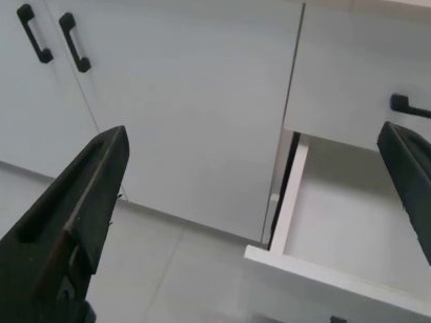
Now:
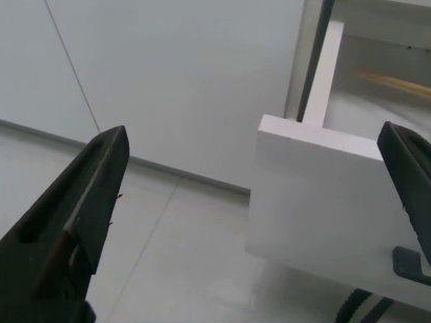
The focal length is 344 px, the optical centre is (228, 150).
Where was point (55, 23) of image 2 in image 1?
[94, 123]
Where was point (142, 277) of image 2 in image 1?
[158, 308]
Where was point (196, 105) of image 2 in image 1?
[202, 181]
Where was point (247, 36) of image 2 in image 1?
[240, 147]
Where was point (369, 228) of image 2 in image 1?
[315, 305]
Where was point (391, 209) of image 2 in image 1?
[325, 299]
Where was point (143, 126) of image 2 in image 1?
[159, 190]
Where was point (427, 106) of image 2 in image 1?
[375, 189]
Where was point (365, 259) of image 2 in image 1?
[316, 319]
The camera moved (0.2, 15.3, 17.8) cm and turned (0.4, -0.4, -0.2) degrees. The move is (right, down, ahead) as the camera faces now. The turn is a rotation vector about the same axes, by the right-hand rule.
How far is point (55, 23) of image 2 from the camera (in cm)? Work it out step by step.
Same point in image 1: (94, 123)
Lens distortion: small
Corrected for the turn = (94, 123) rotated by (-0.4, 0.4, 0.2) degrees = (97, 125)
Shift in y = 125 - 23 = 102 px
Pixels from centre = 125 - 150 = -25 px
Depth = (focal length * move down - pixels from centre * move ahead) / shift = (344 * 15.3 - (-25) * 17.8) / 102 = (5263.2 - (-445)) / 102 = 5708.2 / 102 = 56.0 cm
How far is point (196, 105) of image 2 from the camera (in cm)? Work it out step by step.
Same point in image 1: (202, 181)
Lens distortion: small
Corrected for the turn = (202, 181) rotated by (-0.4, 0.4, 0.2) degrees = (204, 183)
Shift in y = 183 - 105 = 78 px
Pixels from centre = 183 - 150 = 33 px
Depth = (focal length * move down - pixels from centre * move ahead) / shift = (344 * 15.3 - 33 * 17.8) / 78 = (5263.2 - 587.4) / 78 = 4675.8 / 78 = 59.9 cm
